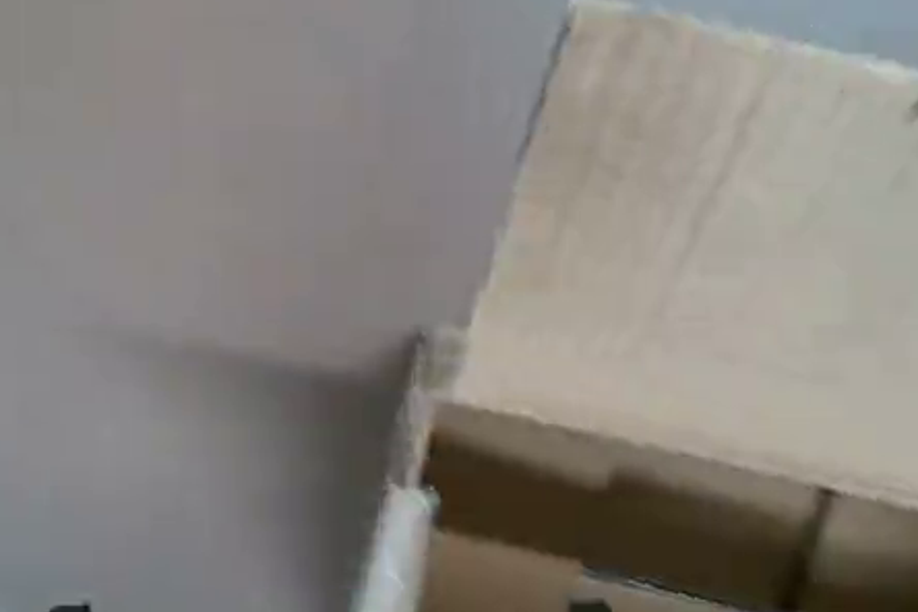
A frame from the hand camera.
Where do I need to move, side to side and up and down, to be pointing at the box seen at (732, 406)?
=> 4.3 in right, 0.9 in up
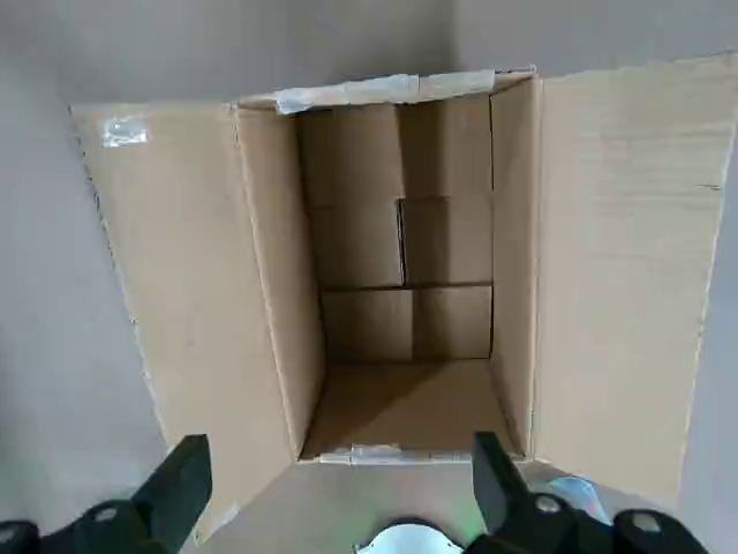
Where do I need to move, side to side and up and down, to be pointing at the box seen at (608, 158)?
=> 6.7 in right, 4.7 in up
